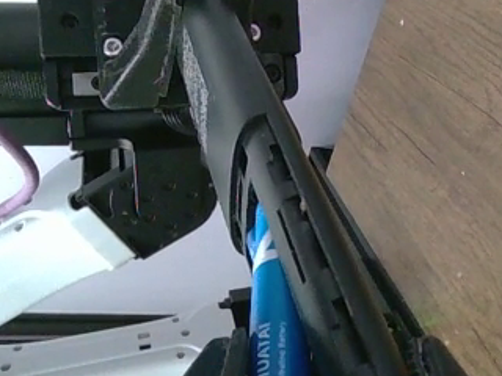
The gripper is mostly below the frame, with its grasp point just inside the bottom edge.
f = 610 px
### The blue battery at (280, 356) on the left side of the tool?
Yes

